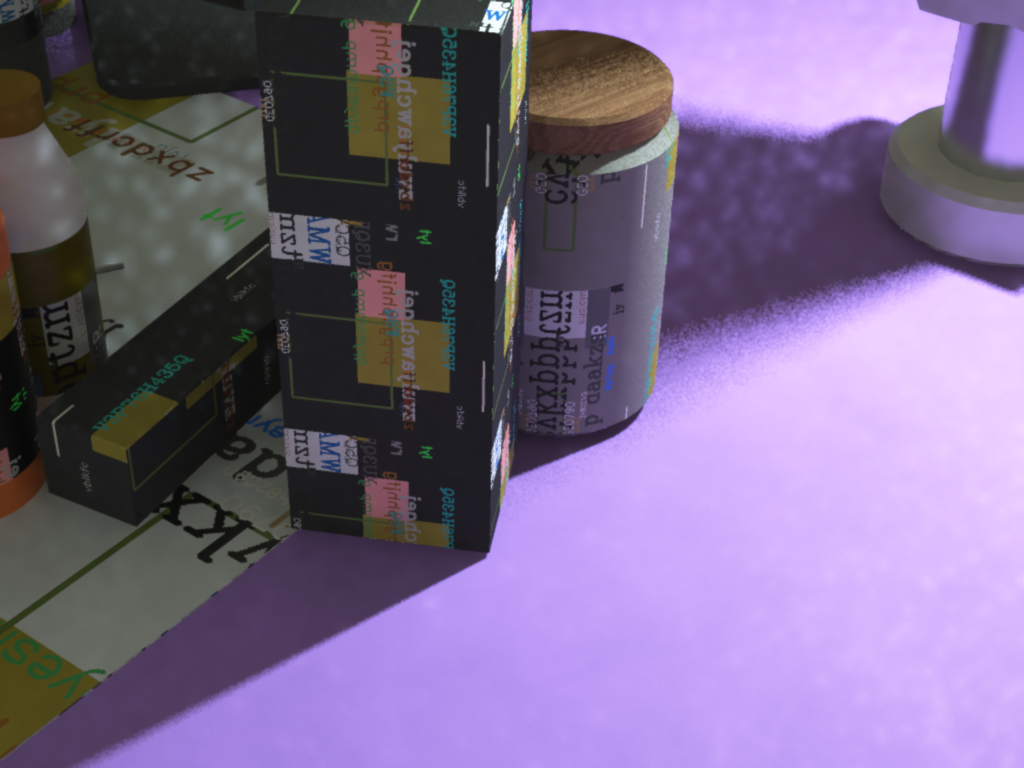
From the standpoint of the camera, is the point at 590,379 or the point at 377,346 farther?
the point at 590,379

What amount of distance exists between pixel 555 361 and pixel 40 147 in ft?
0.69

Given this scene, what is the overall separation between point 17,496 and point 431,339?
0.18 metres

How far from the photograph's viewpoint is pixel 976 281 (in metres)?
0.79

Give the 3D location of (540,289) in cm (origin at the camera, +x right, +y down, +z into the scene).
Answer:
(1.1, -3.6, 63.5)

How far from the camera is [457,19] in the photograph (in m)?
0.51

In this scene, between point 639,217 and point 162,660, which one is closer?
point 162,660

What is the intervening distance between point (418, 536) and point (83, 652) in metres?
0.13

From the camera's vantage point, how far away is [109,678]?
572 mm

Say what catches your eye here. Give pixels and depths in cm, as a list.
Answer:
- box (397, 258): 55.4 cm

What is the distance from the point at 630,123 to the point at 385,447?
0.15 m

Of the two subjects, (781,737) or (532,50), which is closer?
(781,737)

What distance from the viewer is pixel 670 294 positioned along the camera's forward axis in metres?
0.77

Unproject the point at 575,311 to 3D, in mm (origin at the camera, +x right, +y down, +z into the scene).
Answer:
(24, -28, 640)

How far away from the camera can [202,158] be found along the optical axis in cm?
86.1

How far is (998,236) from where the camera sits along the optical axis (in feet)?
2.58

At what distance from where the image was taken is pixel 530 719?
562 mm

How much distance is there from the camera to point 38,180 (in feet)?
2.05
